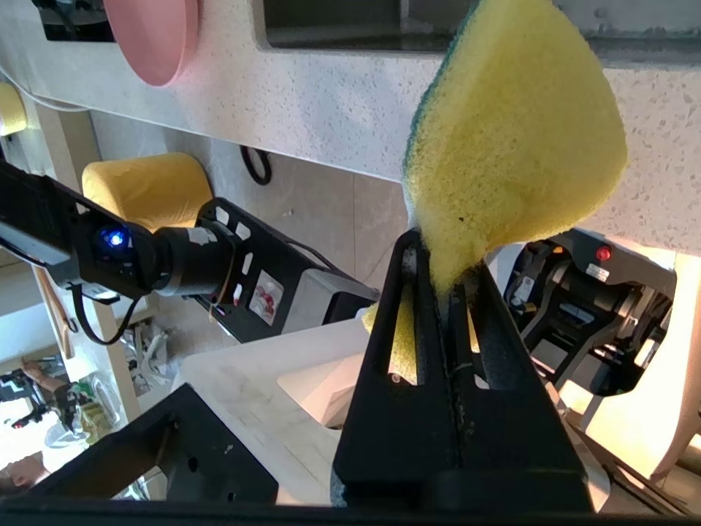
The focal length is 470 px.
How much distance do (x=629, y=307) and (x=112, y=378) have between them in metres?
1.384

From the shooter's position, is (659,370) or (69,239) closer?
(69,239)

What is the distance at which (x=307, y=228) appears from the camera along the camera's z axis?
196.1 centimetres

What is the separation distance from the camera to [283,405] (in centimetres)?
29.9

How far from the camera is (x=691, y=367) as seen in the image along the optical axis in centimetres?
83.1

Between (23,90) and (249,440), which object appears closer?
(249,440)

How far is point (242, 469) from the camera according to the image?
24.8 centimetres

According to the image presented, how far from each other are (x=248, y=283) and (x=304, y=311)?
0.366 ft

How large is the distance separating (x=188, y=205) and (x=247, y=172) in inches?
15.79

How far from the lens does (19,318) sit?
9.909ft

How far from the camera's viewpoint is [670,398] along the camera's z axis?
2.849ft

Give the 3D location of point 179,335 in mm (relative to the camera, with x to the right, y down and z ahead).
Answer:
(-1301, 557, 3716)

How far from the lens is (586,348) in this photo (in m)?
0.898

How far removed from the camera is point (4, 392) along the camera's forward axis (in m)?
4.147

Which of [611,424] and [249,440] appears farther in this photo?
[611,424]

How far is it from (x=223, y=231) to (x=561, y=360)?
69.8 cm

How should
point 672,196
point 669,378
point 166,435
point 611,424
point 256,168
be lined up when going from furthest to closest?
1. point 256,168
2. point 611,424
3. point 669,378
4. point 166,435
5. point 672,196

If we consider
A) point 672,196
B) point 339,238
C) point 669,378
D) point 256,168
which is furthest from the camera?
point 256,168

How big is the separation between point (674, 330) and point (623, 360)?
195mm

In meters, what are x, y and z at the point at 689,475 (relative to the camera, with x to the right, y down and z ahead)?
(0.849, 0.534, 1.099)

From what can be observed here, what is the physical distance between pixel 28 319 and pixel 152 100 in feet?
9.882

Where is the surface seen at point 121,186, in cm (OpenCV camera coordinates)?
(-100.7, -33.7, 216.0)

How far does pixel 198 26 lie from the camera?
0.525m
